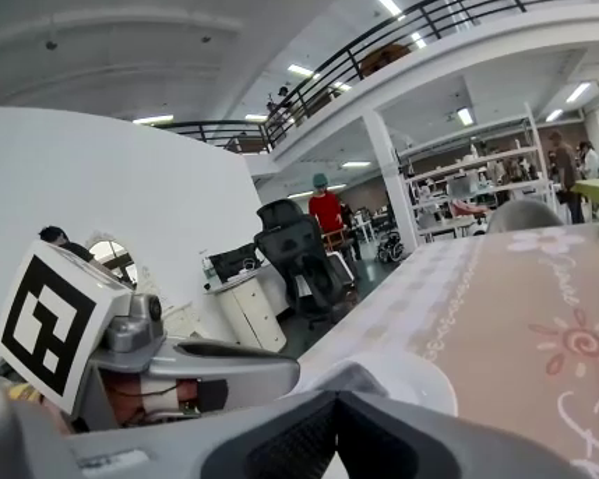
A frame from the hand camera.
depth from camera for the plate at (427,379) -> The camera is 13 cm from the plate at (427,379).
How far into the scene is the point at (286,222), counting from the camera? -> That's 134 cm.
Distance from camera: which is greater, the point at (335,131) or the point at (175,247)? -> I'd go with the point at (335,131).
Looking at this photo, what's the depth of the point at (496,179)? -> It's roughly 217 cm from the lens.
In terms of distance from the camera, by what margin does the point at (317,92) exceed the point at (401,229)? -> 47 cm more distance.
